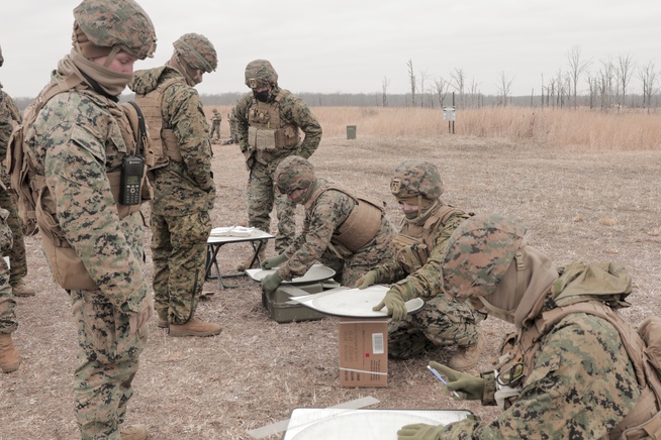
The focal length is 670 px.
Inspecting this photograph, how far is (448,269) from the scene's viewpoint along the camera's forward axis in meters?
2.32

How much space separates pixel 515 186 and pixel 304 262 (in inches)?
334

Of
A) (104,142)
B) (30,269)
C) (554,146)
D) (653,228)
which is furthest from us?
(554,146)

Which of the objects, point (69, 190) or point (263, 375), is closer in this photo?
point (69, 190)

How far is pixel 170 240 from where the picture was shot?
17.3 feet

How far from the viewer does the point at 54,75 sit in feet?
10.6

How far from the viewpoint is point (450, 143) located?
20303 millimetres

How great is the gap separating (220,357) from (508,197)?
7.60 metres

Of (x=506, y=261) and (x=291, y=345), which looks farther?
(x=291, y=345)

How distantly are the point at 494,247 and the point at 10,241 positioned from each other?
3.51 m

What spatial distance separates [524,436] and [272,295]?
3590mm

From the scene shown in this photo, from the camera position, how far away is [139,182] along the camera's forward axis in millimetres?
2916

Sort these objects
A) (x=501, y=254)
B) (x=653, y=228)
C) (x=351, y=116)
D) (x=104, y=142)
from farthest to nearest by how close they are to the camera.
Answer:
(x=351, y=116)
(x=653, y=228)
(x=104, y=142)
(x=501, y=254)

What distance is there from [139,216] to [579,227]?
7.13 m

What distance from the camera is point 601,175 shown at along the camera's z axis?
1405cm

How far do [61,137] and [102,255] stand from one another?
50 centimetres

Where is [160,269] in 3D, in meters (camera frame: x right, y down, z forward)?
(-1.36, 0.40, 5.32)

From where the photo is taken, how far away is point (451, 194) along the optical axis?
1162 centimetres

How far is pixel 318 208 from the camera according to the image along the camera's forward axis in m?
4.90

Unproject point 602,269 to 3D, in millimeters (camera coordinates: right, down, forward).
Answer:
(956, 175, 2380)

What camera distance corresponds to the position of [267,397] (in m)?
4.28

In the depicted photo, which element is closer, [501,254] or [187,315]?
[501,254]

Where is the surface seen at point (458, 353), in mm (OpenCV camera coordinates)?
(881, 924, 4670)
